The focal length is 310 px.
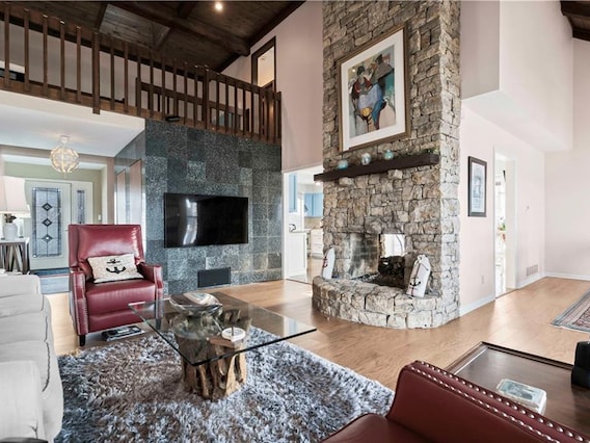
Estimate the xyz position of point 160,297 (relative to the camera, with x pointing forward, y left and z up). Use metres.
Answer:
(3.02, 1.35, -0.76)

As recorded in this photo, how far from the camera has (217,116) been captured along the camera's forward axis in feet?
16.7

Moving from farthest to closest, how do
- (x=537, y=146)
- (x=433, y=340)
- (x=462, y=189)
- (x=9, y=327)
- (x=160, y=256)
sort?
(x=537, y=146), (x=160, y=256), (x=462, y=189), (x=433, y=340), (x=9, y=327)

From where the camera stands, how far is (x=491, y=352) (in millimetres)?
1676

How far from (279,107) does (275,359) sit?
4944 millimetres

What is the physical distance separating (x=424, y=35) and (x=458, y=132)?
1.13 m

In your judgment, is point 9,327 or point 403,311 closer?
point 9,327

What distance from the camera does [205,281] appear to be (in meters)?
4.94

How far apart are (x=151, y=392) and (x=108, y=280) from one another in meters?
1.63

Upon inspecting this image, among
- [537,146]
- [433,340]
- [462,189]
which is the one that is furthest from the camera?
[537,146]

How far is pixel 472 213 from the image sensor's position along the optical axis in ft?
12.7

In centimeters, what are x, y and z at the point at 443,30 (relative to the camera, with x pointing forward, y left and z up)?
(338, -157, 203)

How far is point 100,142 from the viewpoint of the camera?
5025 millimetres

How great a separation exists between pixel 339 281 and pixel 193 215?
2.48m

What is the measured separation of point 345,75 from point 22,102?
4.02m

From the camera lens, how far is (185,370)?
1895 millimetres

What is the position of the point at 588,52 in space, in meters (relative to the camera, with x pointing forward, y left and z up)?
(5.76, -5.20, 3.00)

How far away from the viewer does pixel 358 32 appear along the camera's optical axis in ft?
13.5

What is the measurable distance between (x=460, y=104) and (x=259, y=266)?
3.89m

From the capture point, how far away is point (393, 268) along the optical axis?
14.3ft

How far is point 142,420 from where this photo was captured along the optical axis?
1.59 m

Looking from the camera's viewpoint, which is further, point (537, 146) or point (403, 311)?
point (537, 146)
